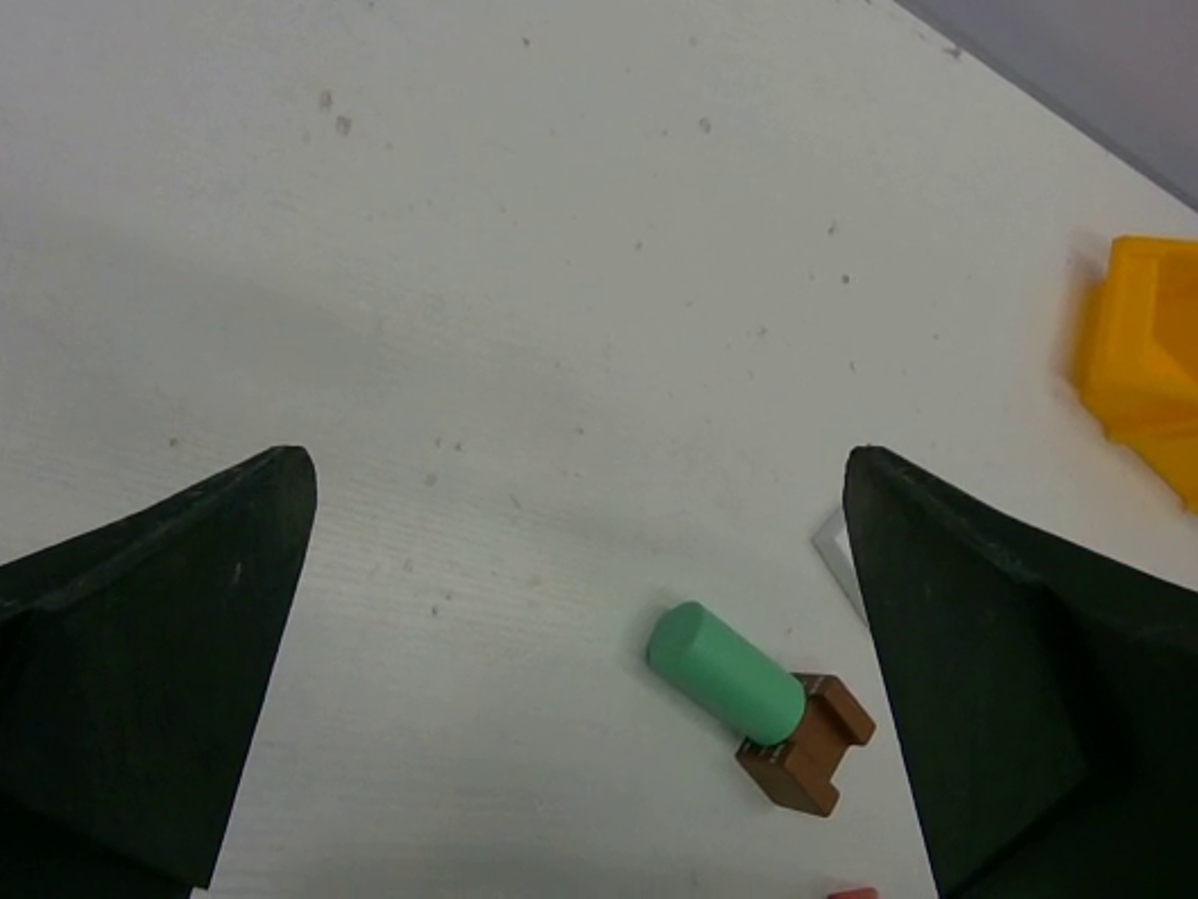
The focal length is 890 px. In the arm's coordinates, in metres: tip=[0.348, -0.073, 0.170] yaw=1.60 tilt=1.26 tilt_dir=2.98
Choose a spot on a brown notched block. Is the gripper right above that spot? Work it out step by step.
Brown notched block: at (793, 768)
Going straight down, the gripper lands at: (324, 600)
Offset right in the picture ≈ 0.174 m
Offset up in the picture ≈ -0.055 m
Picture right, in the arm's axes = (cos(yaw), sin(yaw)) = (cos(1.60), sin(1.60)) = (-0.029, 1.000)
Picture up, in the arm's axes = (-sin(yaw), cos(yaw)) = (-1.000, -0.029)
Move = offset right × picture right + offset up × picture up = 0.174 × (-0.029, 1.000) + (-0.055) × (-1.000, -0.029) = (0.050, 0.176) m
Goal = tip + move = (0.348, -0.073) + (0.050, 0.176) = (0.398, 0.103) m
Length of the move = √(0.050² + 0.176²) = 0.183 m
Lined up (within 0.02 m)? 0.183 ≥ 0.02, so no
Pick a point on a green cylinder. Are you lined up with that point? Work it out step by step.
Green cylinder: at (698, 651)
Going straight down, the gripper lands at: (324, 600)
Offset right in the picture ≈ 0.131 m
Offset up in the picture ≈ -0.014 m
Picture right, in the arm's axes = (cos(yaw), sin(yaw)) = (cos(1.60), sin(1.60)) = (-0.029, 1.000)
Picture up, in the arm's axes = (-sin(yaw), cos(yaw)) = (-1.000, -0.029)
Move = offset right × picture right + offset up × picture up = 0.131 × (-0.029, 1.000) + (-0.014) × (-1.000, -0.029) = (0.010, 0.131) m
Goal = tip + move = (0.348, -0.073) + (0.010, 0.131) = (0.358, 0.058) m
Length of the move = √(0.010² + 0.131²) = 0.131 m
Lined up (within 0.02 m)? 0.131 ≥ 0.02, so no
